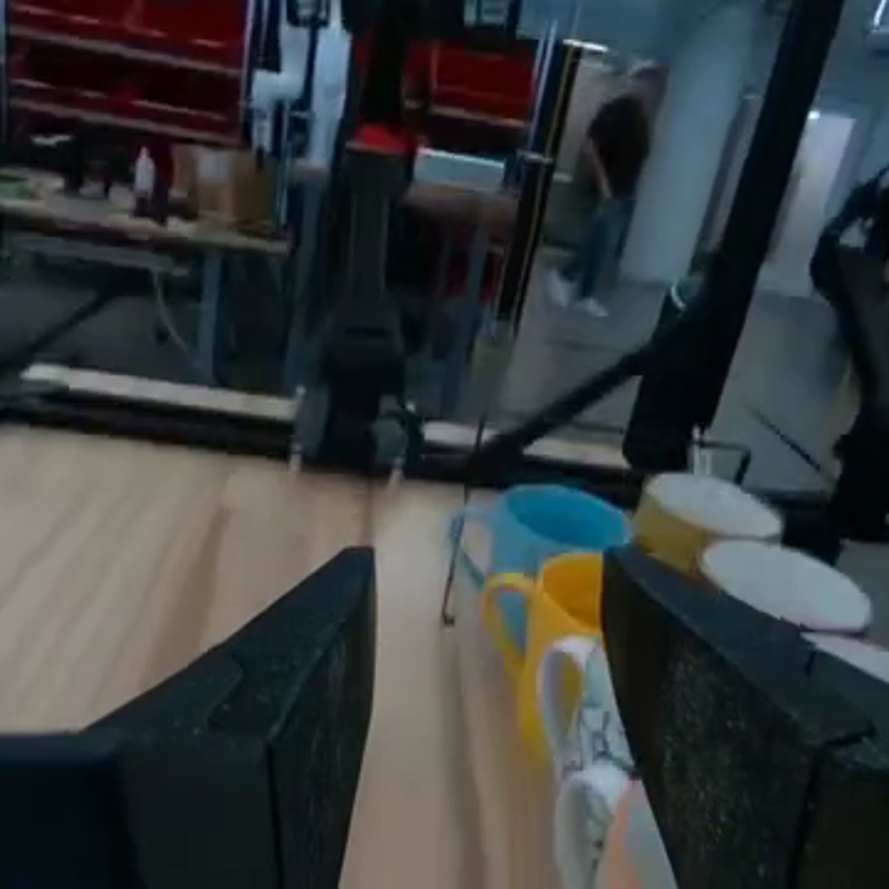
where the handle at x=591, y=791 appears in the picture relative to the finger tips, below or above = Below
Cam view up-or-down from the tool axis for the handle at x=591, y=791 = Down
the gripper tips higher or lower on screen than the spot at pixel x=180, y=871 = Higher
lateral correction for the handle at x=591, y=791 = Right
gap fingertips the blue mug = 45 centimeters
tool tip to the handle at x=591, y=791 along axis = 15 centimeters
